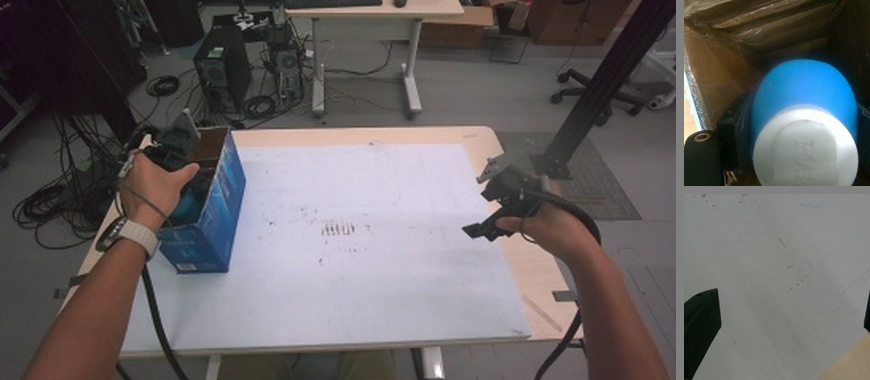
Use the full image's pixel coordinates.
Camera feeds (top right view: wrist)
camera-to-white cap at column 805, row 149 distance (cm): 6.1
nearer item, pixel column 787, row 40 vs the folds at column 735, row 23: folds at column 735, row 23
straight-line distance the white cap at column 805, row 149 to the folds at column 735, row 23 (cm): 9.8
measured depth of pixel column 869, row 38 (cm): 9.7
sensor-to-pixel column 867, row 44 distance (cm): 9.1
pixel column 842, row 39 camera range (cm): 15.3
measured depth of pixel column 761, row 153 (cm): 6.4
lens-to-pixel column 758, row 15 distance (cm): 11.5
